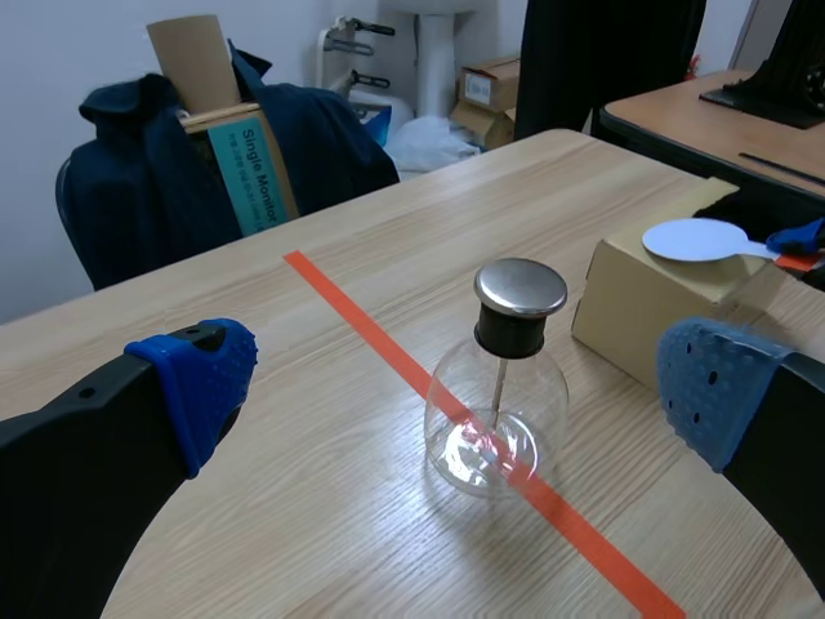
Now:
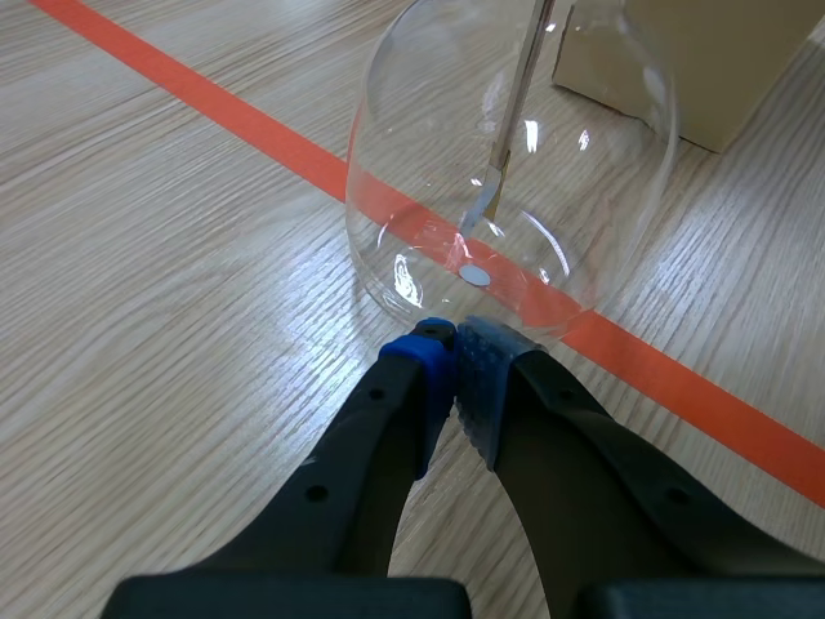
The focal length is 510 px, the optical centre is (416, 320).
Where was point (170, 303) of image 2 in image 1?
[339, 446]
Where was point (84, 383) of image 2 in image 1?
[299, 478]
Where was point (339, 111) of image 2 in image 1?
[438, 346]
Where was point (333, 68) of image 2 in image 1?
[440, 317]
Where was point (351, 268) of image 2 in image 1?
[424, 443]
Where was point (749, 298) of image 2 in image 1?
[647, 493]
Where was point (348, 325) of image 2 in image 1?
[419, 471]
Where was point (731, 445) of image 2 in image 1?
[602, 571]
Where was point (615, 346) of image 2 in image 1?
[555, 506]
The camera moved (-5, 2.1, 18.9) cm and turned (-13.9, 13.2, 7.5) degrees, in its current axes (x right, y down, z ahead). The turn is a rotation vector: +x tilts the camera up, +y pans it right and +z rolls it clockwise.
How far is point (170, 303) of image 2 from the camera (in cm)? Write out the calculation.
Match in image 1: (339, 446)
Lens distortion: small
Without the rotation = (339, 446) rotated by (13.9, -13.2, -7.5) degrees = (227, 340)
Parallax in x = 227 - 170 = 57 px
Pixels from centre = 227 - 416 = -189 px
Depth = (focal length * move right - pixels from centre * move ahead) / parallax = (510 * (-5) - (-189) * 18.9) / 57 = (-2550 - (-3572.1)) / 57 = 1022.1 / 57 = 17.9 cm
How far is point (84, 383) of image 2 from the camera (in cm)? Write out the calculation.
Match in image 1: (299, 478)
Lens distortion: small
Without the rotation = (299, 478) rotated by (13.9, -13.2, -7.5) degrees = (190, 378)
Parallax in x = 190 - 84 = 106 px
Pixels from centre = 190 - 416 = -226 px
Depth = (focal length * move right - pixels from centre * move ahead) / parallax = (510 * (-5) - (-226) * 18.9) / 106 = (-2550 - (-4271.4)) / 106 = 1721.4 / 106 = 16.2 cm
